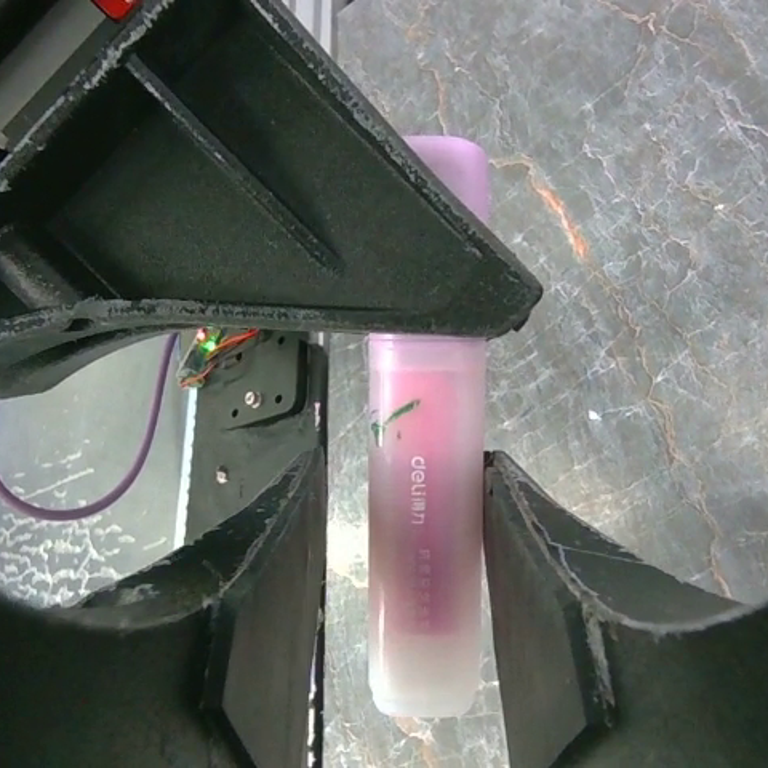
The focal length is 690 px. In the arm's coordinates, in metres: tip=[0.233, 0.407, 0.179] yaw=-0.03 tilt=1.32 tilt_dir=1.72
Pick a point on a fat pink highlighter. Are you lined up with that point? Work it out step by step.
Fat pink highlighter: pixel (426, 368)
Spot straight below the gripper: (403, 464)
Gap right in the image: about 0.017 m
Gap up in the image: about 0.014 m
Image right, in the arm's axes = (cos(yaw), sin(yaw)) = (cos(-0.03), sin(-0.03)) = (1.000, -0.030)
Image up, in the arm's axes = (-sin(yaw), cos(yaw)) = (0.030, 1.000)
Move = gap right * image right + gap up * image up = 0.017 * (1.000, -0.030) + 0.014 * (0.030, 1.000) = (0.017, 0.013) m
New position = tip + move = (0.233, 0.407) + (0.017, 0.013) = (0.250, 0.420) m
Length of the move = sqrt(0.017^2 + 0.013^2) = 0.021 m
Lined up (within 0.02 m)? 0.021 >= 0.02, so no
